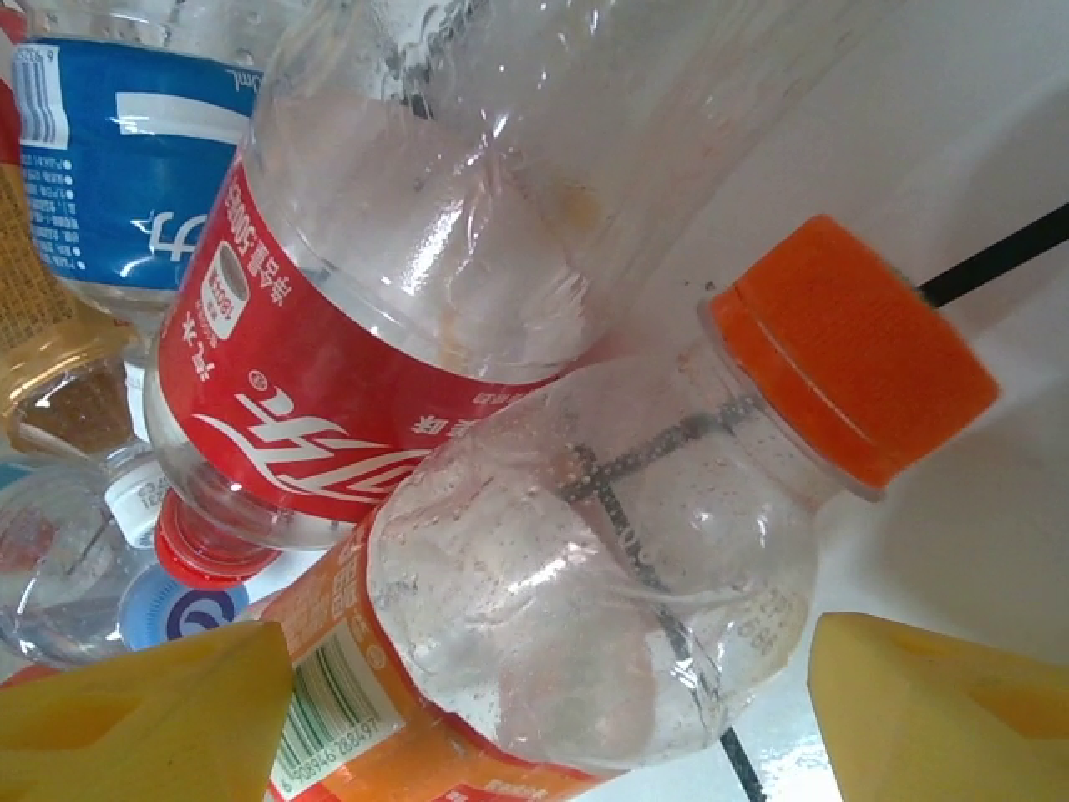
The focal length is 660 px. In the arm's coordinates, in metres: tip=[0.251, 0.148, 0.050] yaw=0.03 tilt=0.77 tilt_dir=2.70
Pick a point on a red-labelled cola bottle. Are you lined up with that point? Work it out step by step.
Red-labelled cola bottle: pixel (386, 319)
Going straight down, the gripper lands at: (548, 651)
Gap right in the image: about -0.017 m
Gap up in the image: about 0.047 m
Image right, in the arm's axes = (cos(yaw), sin(yaw)) = (cos(0.03), sin(0.03)) = (1.000, 0.030)
Image up, in the arm's axes = (-sin(yaw), cos(yaw)) = (-0.030, 1.000)
Move = gap right * image right + gap up * image up = -0.017 * (1.000, 0.030) + 0.047 * (-0.030, 1.000) = (-0.018, 0.046) m
New position = tip + move = (0.251, 0.148) + (-0.018, 0.046) = (0.233, 0.194) m
Distance to move = sqrt((-0.018)^2 + 0.046^2) = 0.049 m
Lined up (within 0.02 m)? 0.049 >= 0.02, so no
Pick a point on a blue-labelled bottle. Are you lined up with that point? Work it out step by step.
Blue-labelled bottle: pixel (117, 167)
Going straight down, the gripper lands at: (548, 651)
Gap right in the image: about -0.095 m
Gap up in the image: about 0.078 m
Image right, in the arm's axes = (cos(yaw), sin(yaw)) = (cos(0.03), sin(0.03)) = (1.000, 0.030)
Image up, in the arm's axes = (-sin(yaw), cos(yaw)) = (-0.030, 1.000)
Move = gap right * image right + gap up * image up = -0.095 * (1.000, 0.030) + 0.078 * (-0.030, 1.000) = (-0.097, 0.075) m
New position = tip + move = (0.251, 0.148) + (-0.097, 0.075) = (0.154, 0.223) m
Distance to move = sqrt((-0.097)^2 + 0.075^2) = 0.123 m
Lined up (within 0.02 m)? 0.123 >= 0.02, so no
